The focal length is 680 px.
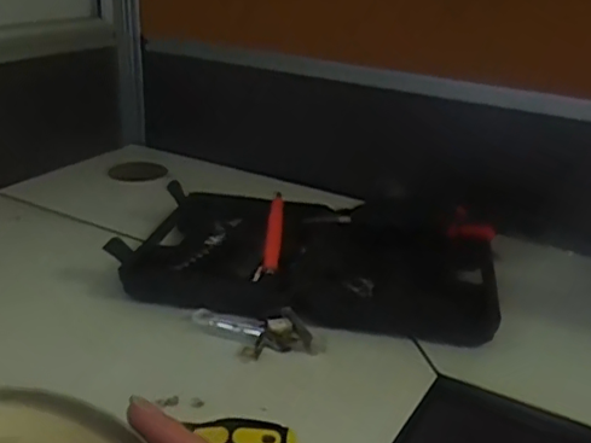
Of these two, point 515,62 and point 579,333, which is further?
point 515,62

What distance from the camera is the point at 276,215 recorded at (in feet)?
2.457

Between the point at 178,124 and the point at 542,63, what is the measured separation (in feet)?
1.772

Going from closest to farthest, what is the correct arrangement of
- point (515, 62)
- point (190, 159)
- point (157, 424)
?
1. point (157, 424)
2. point (515, 62)
3. point (190, 159)

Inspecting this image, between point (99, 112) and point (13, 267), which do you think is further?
point (99, 112)

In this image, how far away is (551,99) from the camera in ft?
2.204

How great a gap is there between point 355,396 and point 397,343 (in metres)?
0.059

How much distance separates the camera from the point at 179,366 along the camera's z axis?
1.863 feet

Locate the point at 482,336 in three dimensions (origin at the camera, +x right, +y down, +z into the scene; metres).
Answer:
(0.153, 0.094, 0.556)

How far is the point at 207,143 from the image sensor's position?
0.985 metres

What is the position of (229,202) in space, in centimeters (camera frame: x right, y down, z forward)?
(-7.7, -2.2, 78.5)

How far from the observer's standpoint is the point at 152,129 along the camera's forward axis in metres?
1.020

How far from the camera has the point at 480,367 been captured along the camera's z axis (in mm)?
529

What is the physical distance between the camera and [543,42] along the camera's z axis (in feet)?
1.870

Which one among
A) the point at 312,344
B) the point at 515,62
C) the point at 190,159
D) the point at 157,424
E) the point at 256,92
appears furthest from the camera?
the point at 190,159

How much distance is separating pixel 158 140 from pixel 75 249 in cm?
34.5

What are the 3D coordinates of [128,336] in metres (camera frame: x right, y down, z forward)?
(-0.146, 0.101, 0.597)

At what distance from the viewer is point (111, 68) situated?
0.998 m

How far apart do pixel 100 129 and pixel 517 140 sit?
61.0 cm

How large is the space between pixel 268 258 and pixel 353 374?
0.164 metres

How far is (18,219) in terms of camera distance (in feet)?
2.579

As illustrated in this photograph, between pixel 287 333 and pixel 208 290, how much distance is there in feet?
0.309
